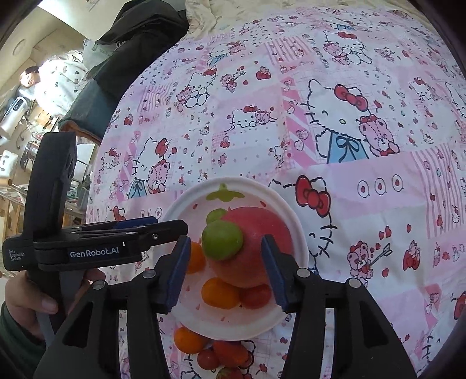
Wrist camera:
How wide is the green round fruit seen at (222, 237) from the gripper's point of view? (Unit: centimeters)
About 3.1 cm.
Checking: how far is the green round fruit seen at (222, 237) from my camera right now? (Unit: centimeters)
About 12.6 cm.
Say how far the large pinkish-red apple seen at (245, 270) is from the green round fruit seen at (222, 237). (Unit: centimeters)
About 3.7 cm.
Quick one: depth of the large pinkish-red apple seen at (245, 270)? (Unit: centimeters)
About 13.6 cm.
